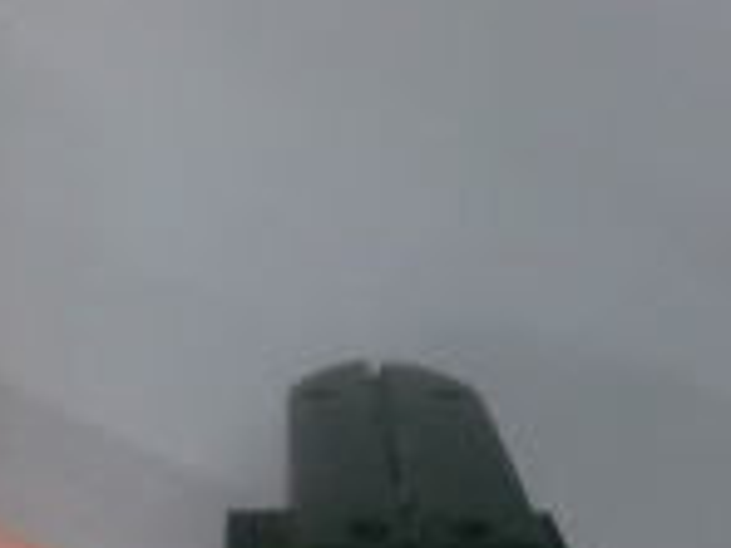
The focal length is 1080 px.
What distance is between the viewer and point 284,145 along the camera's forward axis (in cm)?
13.2

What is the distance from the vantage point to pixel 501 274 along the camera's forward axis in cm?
12.7

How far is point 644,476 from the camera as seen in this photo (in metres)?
0.120

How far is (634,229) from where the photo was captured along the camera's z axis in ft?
0.425

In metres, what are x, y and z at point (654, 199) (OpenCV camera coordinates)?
(0.034, -0.008, 0.131)

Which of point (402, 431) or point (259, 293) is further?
point (259, 293)

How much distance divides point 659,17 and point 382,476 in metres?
0.080

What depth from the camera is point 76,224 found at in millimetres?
128

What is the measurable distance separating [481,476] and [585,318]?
0.045m

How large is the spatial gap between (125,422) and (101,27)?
5.1 centimetres

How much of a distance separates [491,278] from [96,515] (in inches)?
2.08

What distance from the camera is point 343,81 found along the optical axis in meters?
0.135

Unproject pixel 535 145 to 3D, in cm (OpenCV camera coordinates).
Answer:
(2.0, -1.5, 13.3)

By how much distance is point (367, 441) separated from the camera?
90mm

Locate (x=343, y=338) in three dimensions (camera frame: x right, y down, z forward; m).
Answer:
(-0.003, 0.008, 0.124)

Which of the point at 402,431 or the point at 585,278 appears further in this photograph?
the point at 585,278

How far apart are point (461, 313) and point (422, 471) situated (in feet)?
0.139

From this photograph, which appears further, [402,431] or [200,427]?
[200,427]

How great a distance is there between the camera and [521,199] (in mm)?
131

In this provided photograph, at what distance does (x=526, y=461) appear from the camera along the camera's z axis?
120mm

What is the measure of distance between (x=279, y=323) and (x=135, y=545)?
0.030 meters
